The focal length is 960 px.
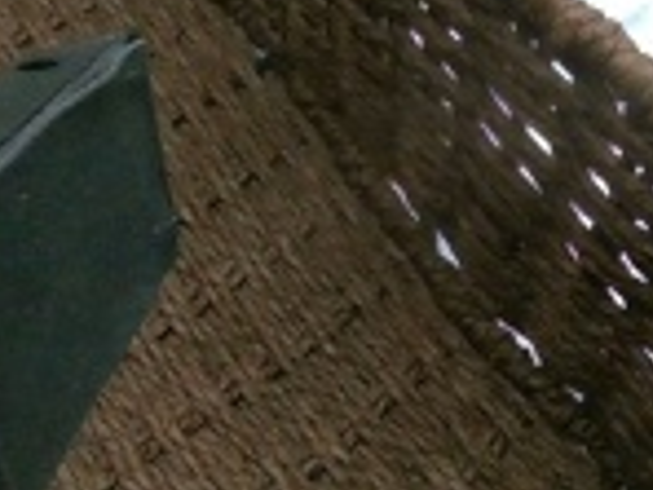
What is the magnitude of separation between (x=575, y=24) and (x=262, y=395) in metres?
0.13

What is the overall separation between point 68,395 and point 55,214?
0.052 ft

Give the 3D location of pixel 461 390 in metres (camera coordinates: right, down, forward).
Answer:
(0.034, 0.036, 0.240)

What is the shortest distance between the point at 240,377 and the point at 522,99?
0.11m

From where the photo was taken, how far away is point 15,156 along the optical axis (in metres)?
0.08

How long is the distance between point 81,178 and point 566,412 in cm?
16.8

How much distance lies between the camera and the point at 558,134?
0.557ft

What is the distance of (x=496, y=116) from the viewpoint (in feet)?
0.61

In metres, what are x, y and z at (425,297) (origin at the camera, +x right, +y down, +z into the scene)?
(0.027, 0.014, 0.251)

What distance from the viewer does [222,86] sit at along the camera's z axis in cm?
28.6

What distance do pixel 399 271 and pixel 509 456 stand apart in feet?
0.18

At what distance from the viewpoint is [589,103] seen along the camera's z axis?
0.15 meters

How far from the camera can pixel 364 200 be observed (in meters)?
0.27

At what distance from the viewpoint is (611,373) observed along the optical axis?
0.662 ft

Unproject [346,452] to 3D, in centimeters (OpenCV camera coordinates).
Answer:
(0.6, 4.9, 23.3)

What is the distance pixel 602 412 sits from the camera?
0.22 m

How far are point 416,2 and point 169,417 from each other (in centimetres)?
11.5

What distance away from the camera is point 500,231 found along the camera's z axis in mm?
211
